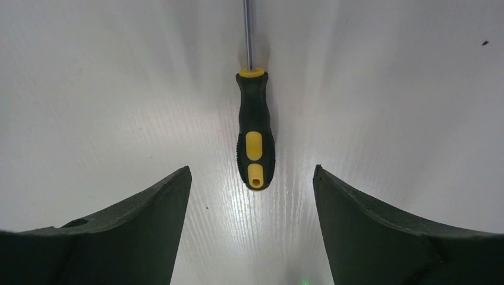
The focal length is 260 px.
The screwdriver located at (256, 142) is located 1.8 cm from the end effector's fingertips.
